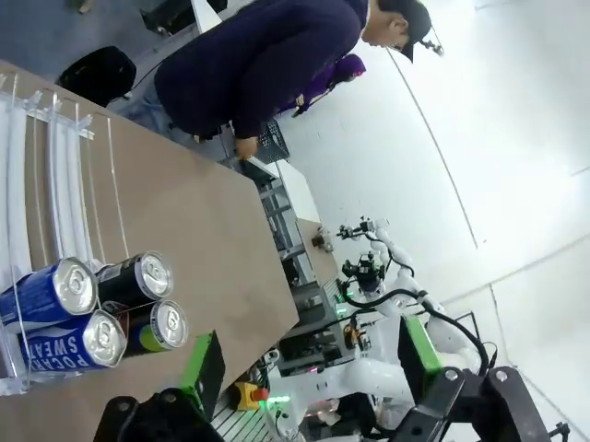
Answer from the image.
> Now find how far the cans at 137,279 is from pixel 363,321. Give it in millimetres. Roughly is fine.
roughly 3061 millimetres
> Could you tell me how far apart pixel 63,383 and pixel 534,180 really are (millimetres)? Roughly is fine.
roughly 4689 millimetres
> Is the separation between the cans at 137,279 and the camera under 500 millimetres? True or false?
true
> Pixel 517,273 closer than 7000 millimetres to the lens? True or false?
true
